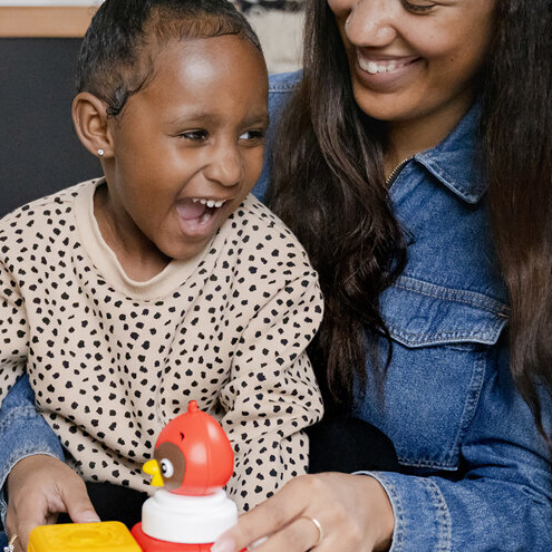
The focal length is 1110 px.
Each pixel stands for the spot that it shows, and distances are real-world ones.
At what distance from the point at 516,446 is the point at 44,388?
0.49m

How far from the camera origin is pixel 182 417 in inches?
30.4

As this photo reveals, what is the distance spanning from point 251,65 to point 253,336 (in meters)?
0.26

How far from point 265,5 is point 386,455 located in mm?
1719

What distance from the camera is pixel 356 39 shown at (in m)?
1.12

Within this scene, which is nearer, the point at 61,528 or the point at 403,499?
the point at 61,528

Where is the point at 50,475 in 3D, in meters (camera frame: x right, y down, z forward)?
(-0.20, 0.18, 0.98)

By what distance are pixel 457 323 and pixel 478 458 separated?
147 mm

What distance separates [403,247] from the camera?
126 centimetres

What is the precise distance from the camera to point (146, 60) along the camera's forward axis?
3.47 feet

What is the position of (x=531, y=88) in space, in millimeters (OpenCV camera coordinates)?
(261, -192, 1159)

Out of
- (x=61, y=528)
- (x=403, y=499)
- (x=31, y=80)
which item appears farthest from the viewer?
(x=31, y=80)

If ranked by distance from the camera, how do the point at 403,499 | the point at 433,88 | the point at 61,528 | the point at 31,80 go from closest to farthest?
the point at 61,528 → the point at 403,499 → the point at 433,88 → the point at 31,80

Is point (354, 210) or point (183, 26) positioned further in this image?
point (354, 210)

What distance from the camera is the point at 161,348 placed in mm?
1109

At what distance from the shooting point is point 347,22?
3.72 ft

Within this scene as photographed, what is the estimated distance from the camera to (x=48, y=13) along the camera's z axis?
1942 mm

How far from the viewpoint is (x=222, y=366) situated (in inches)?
43.9

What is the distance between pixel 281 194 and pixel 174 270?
10.4 inches

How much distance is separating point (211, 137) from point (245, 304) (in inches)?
6.8

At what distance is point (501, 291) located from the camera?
1.21 metres

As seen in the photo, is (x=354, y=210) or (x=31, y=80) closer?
(x=354, y=210)

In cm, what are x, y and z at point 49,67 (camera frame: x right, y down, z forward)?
(-40, -37, 195)
